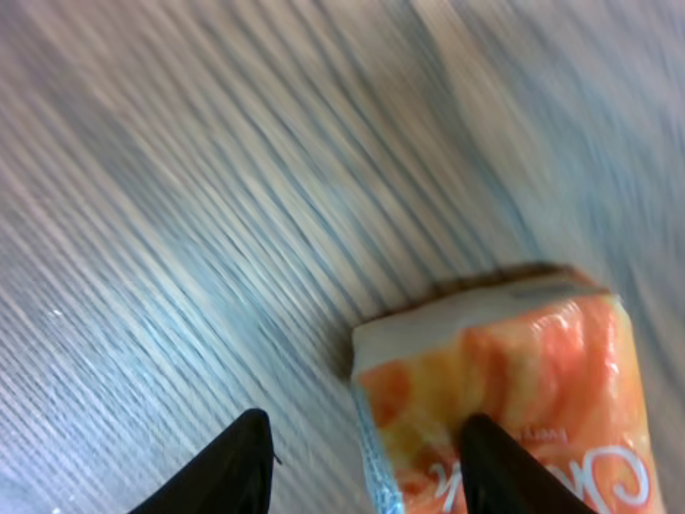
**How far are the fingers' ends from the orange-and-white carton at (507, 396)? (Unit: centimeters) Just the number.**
2.8

